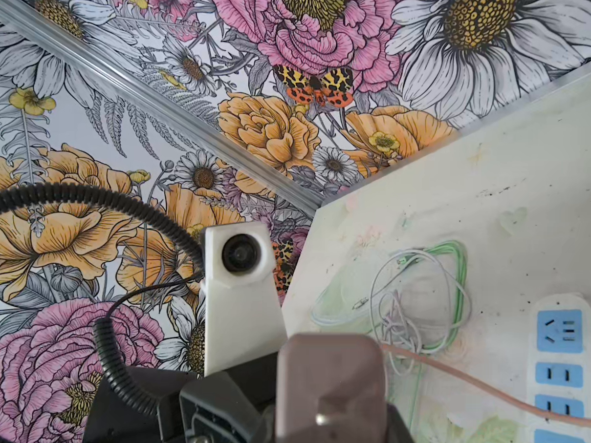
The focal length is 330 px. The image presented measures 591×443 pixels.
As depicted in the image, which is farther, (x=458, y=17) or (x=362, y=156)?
(x=362, y=156)

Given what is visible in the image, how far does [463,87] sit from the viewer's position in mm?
497

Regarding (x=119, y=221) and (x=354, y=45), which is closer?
(x=354, y=45)

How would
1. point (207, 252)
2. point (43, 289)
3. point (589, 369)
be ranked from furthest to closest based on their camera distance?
point (43, 289)
point (589, 369)
point (207, 252)

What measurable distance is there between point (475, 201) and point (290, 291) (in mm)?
519

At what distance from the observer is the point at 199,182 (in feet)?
2.890

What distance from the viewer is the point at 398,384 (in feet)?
1.316

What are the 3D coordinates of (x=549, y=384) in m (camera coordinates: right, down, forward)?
(0.203, 0.121, 0.235)

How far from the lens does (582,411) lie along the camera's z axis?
0.209m

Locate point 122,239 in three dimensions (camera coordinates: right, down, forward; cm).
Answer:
(-38.1, 3.9, 78.3)

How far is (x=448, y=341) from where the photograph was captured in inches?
14.30

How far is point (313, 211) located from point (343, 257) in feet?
1.074

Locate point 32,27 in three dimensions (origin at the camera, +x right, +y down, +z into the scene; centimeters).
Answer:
(-54.3, -38.0, 77.3)

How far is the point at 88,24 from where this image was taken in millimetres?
742

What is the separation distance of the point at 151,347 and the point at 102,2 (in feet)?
2.143

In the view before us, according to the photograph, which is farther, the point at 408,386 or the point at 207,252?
the point at 408,386

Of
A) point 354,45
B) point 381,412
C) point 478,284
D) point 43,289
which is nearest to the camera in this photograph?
point 381,412

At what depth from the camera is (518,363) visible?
0.287 metres

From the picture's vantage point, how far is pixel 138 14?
2.177 feet

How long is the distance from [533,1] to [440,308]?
1.192ft

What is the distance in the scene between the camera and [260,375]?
0.572ft

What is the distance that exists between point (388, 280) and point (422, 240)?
8.2 cm

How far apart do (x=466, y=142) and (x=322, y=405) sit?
53.1 centimetres
